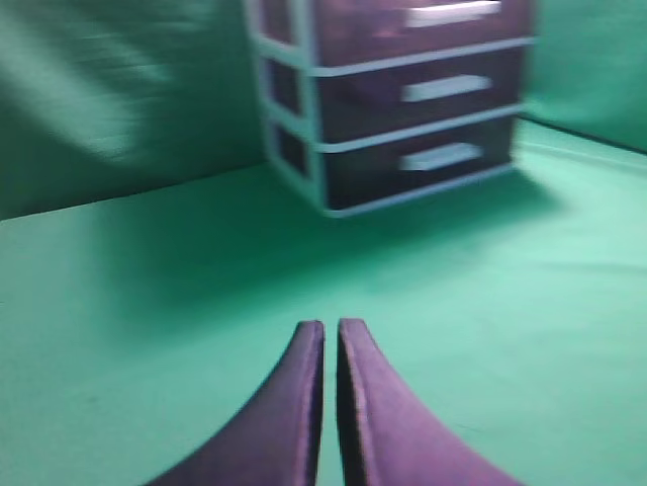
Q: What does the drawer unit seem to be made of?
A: It seems to be made of plastic.
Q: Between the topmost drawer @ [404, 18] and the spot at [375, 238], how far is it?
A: 10.3 inches
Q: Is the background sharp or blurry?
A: Blurry
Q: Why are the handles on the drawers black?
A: They aren't black; they're pale.
